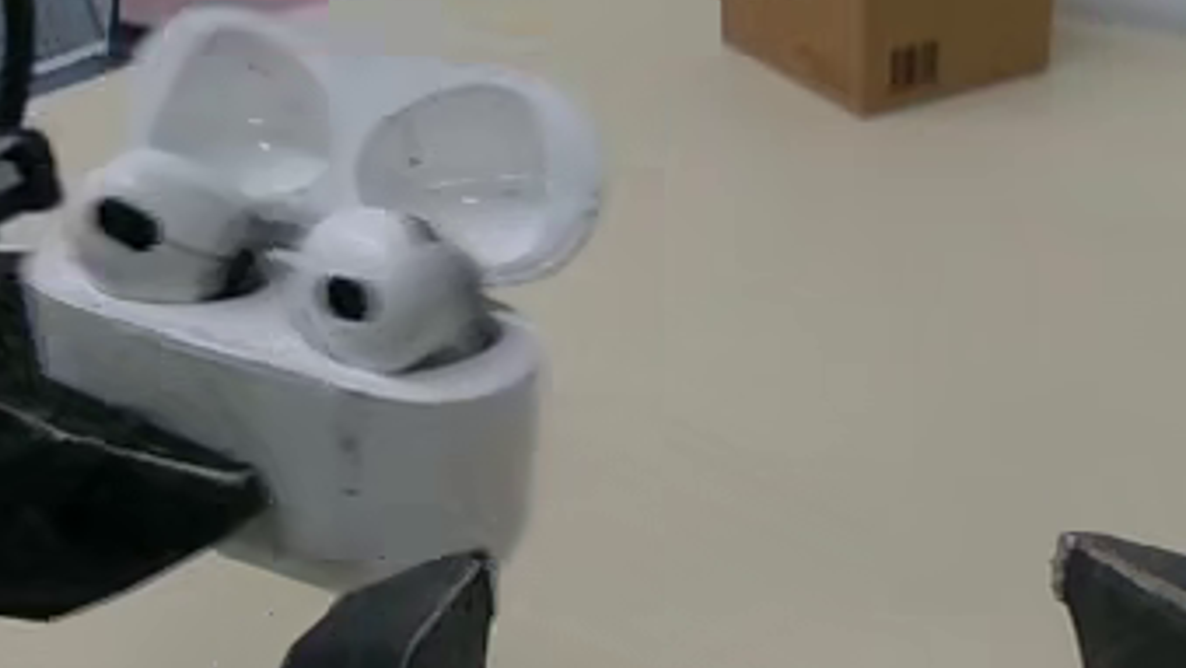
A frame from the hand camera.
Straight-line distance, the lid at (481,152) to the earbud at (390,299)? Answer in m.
0.020 m
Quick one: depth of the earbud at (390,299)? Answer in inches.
5.1 in
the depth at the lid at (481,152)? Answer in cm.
13.9 cm
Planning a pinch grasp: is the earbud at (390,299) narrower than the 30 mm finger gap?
yes
